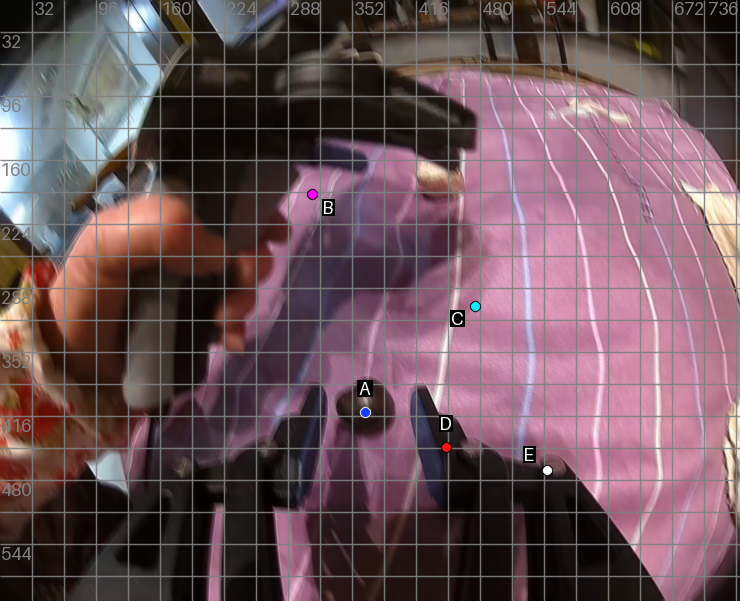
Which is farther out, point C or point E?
point C
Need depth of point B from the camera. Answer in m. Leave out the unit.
0.264
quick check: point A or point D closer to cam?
point D
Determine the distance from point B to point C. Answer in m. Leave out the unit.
0.199
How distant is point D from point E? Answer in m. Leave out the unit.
0.033
